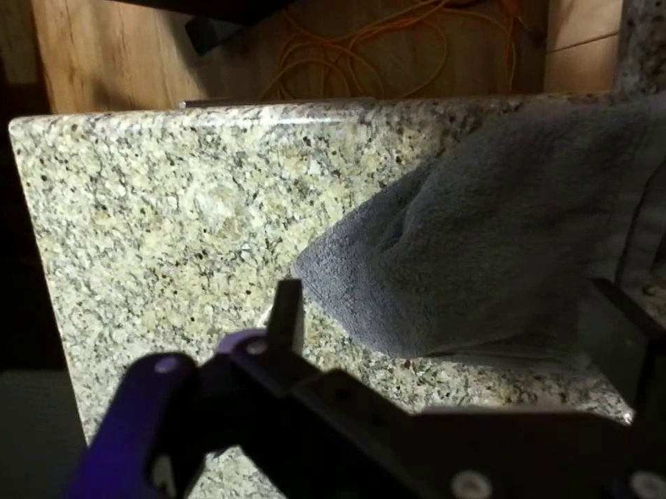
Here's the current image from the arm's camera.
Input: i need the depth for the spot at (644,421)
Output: 83mm
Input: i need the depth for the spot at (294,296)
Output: 145mm
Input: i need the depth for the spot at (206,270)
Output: 513mm
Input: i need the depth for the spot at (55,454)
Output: 1936mm
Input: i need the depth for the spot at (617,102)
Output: 373mm
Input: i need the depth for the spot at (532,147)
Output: 343mm
